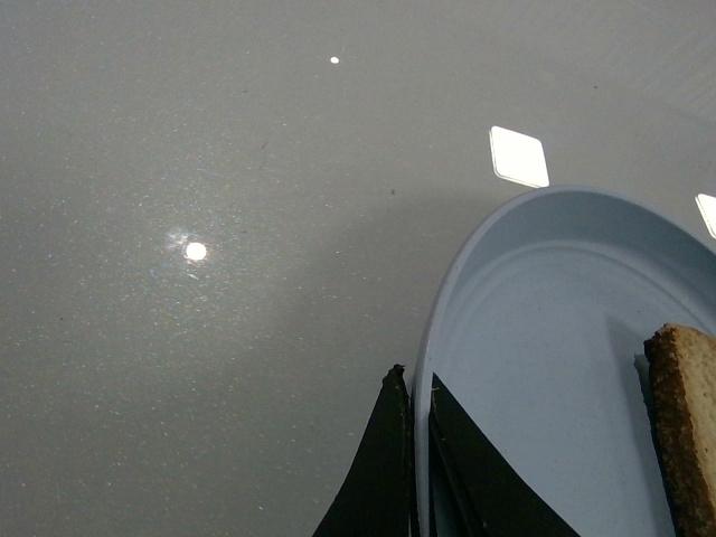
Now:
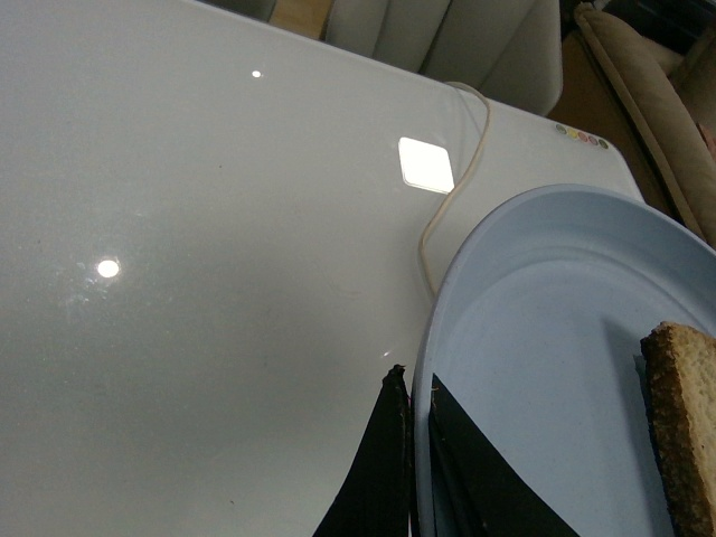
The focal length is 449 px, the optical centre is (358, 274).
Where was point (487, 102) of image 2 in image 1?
out of view
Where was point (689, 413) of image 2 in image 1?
moved
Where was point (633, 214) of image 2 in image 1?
moved
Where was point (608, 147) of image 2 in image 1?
out of view
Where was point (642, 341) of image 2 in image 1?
moved
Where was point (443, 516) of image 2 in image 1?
on the gripper
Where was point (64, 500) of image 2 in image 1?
out of view
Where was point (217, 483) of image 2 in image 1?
out of view
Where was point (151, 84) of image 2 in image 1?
out of view
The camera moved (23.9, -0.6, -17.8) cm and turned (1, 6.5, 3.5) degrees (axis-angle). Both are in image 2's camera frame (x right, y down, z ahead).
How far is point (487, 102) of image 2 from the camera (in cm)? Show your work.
Same point in image 1: out of view, so can't triangulate
Depth ≈ 73.7 cm
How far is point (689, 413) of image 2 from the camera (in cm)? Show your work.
Same point in image 1: it moved, so can't triangulate
Depth ≈ 13.6 cm
